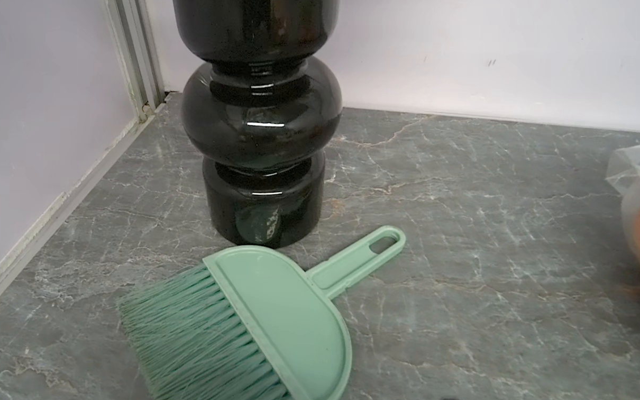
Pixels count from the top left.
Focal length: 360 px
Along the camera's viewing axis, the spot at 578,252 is 28.8 cm out.
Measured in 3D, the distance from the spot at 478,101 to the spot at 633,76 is 13.2 cm.
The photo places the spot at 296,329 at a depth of 21.4 cm.
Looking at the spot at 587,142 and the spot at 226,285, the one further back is the spot at 587,142.
